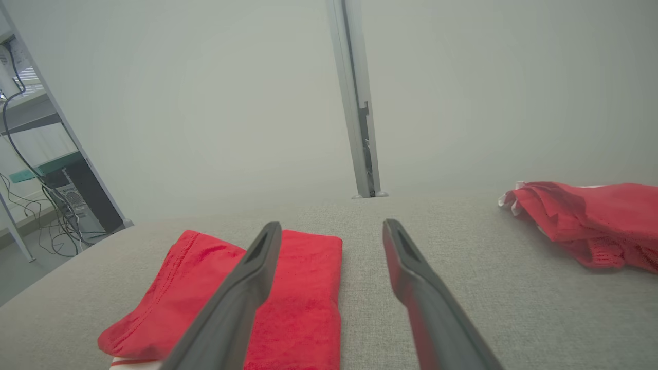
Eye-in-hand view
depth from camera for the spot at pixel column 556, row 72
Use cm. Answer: In camera coordinates, the spot at pixel column 556, row 72 has a depth of 53.7 centimetres.
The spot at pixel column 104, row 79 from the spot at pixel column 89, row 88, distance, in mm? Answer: distance from the spot at pixel column 104, row 79 to the spot at pixel column 89, row 88 is roughly 75 millimetres
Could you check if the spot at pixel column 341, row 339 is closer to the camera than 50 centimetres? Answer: yes
